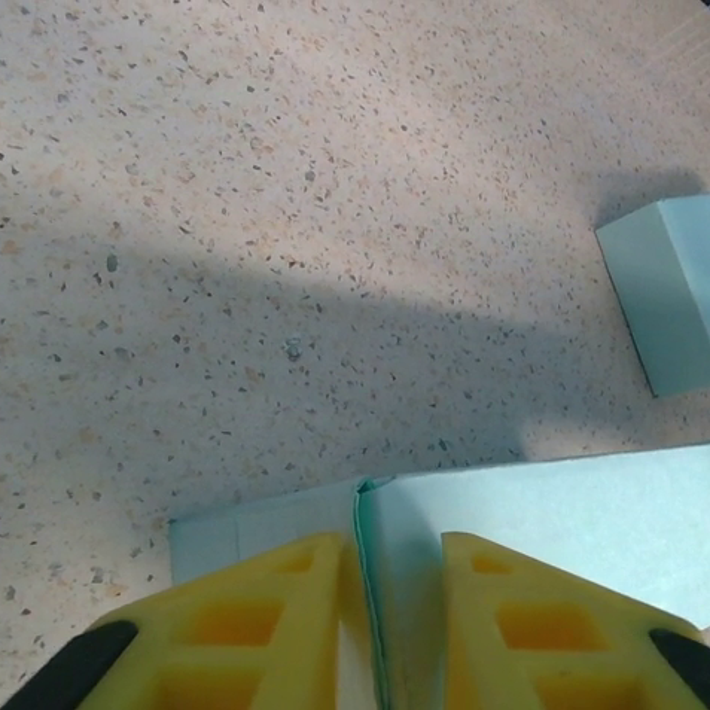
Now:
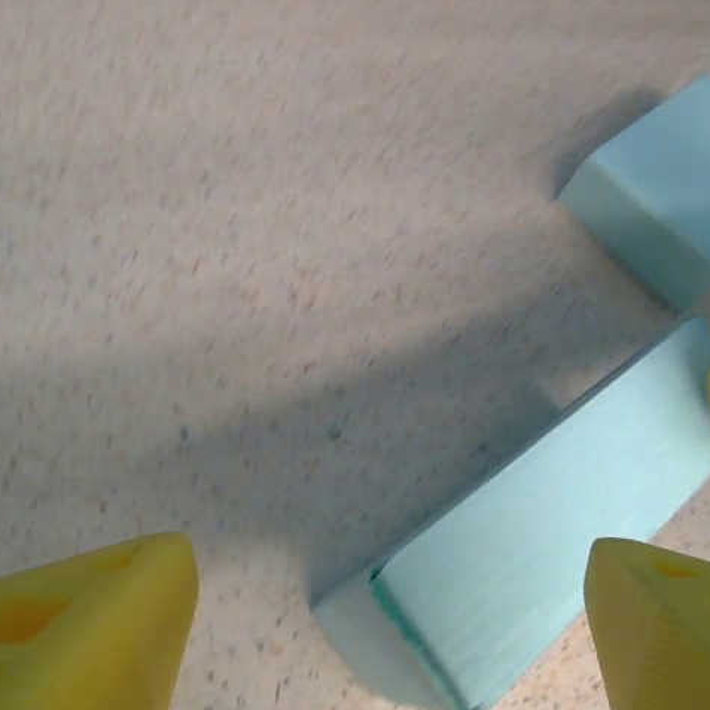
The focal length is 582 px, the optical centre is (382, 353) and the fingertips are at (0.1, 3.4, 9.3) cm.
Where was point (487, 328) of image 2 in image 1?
[491, 321]
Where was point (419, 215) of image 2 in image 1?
[470, 168]
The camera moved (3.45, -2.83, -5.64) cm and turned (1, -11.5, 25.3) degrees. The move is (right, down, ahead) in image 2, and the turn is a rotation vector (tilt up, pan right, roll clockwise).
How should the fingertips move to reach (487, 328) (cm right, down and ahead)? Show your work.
Same point in image 1: (491, 321)
Lens distortion: small
Without the rotation = (491, 321) rotated by (-1, 11.5, -25.3) degrees = (590, 257)
Disparity in x = 590 − 487 = 103 px
Pixels from centre = 590 − 382 = 208 px
Depth = (focal length × move right − pixels from centre × move ahead) ÷ disparity = (582 × 3.45 − 208 × (-5.64)) ÷ 103 = (2007.9 − (-1173.12)) ÷ 103 = 3181.02 ÷ 103 = 30.9 cm
Right of the camera = (x − centre x) × depth ÷ focal length = (487 − 382) × 30.9 ÷ 582 = 5.6 cm
Down from the camera = (y − centre y) × depth ÷ focal length = (328 − 353) × 30.9 ÷ 582 = -1.3 cm
Offset = (right, down, depth) − fingertips = (5.6, -1.3, 30.9) − (0.1, 3.4, 9.3) = (5.5, -4.7, 21.6) cm
Between the fingers? no
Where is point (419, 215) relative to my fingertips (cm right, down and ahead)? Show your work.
Same point in image 1: (470, 168)
Lens distortion: small
Without the rotation = (470, 168) rotated by (-1, 11.5, -25.3) degrees = (500, 126)
Disparity in y = 126 − 215 = -89 px
Pixels from centre = 126 − 353 = -227 px
Depth = (focal length × move down − pixels from centre × move ahead) ÷ disparity = (582 × (-2.83) − (-227) × (-5.64)) ÷ (-89) = (-1647.06 − 1280.28) ÷ (-89) = -2927.34 ÷ (-89) = 32.9 cm
Right of the camera = (x − centre x) × depth ÷ focal length = (419 − 382) × 32.9 ÷ 582 = 2.1 cm
Down from the camera = (y − centre y) × depth ÷ focal length = (215 − 353) × 32.9 ÷ 582 = -7.8 cm
Offset = (right, down, depth) − fingertips = (2.1, -7.8, 32.9) − (0.1, 3.4, 9.3) = (2.0, -11.2, 23.6) cm
Between the fingers? no
